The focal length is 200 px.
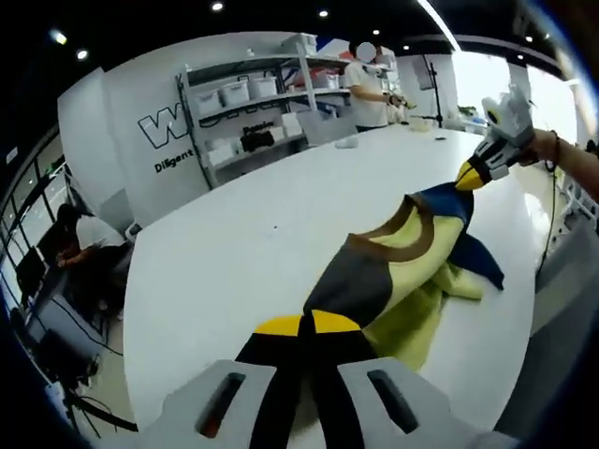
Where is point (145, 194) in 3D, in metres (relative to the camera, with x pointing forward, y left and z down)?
(1.811, 1.909, -0.369)

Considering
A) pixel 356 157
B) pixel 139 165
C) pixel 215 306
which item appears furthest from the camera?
pixel 139 165

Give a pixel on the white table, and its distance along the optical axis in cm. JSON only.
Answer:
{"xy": [253, 253], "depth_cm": 42.5}

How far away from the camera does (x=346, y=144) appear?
41.61 inches

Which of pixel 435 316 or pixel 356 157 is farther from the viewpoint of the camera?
pixel 356 157

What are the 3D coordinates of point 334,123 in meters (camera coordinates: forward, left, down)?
(1.450, -0.247, -0.816)

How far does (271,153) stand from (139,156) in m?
1.777

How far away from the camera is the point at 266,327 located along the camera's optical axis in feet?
0.295

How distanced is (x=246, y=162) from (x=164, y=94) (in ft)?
4.922

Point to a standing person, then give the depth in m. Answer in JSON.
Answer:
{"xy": [370, 89], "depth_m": 1.399}

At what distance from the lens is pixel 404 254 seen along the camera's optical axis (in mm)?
171

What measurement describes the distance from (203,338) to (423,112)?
5387 mm

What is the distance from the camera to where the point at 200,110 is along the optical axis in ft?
5.076

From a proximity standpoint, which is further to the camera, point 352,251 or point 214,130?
point 214,130

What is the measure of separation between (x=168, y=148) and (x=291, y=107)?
75.31 inches

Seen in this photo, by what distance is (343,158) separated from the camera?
2.922 ft

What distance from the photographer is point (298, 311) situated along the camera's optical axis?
0.920ft

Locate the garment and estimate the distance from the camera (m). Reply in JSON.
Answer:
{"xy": [393, 271], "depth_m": 0.154}

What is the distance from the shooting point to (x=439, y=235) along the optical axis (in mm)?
188

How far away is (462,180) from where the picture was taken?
0.738 feet
